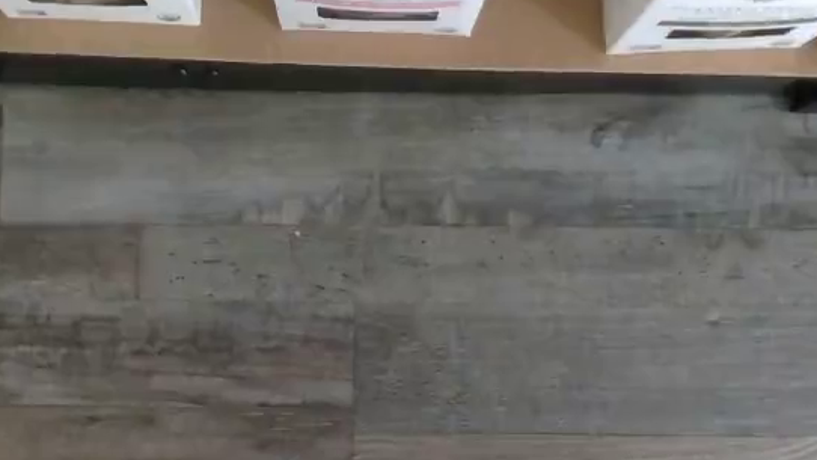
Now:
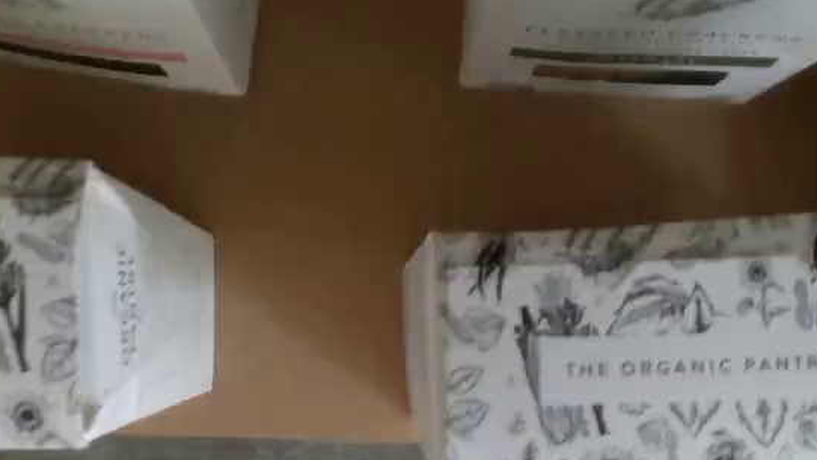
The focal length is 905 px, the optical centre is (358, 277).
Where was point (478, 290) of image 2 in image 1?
out of view
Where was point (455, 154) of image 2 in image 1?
out of view
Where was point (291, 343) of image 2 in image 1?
[524, 3]
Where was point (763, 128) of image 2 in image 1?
out of view
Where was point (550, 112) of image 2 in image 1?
out of view
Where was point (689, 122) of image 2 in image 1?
out of view
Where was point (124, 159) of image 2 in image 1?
out of view
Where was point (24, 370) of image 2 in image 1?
out of view
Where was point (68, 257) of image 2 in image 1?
out of view
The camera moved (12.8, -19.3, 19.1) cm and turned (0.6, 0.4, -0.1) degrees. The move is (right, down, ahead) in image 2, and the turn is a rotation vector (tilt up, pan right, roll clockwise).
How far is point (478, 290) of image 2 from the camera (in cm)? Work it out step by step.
In image 1: out of view, so can't triangulate
Depth ~ 19.7 cm
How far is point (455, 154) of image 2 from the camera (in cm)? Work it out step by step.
In image 1: out of view, so can't triangulate
Depth ~ 38.6 cm
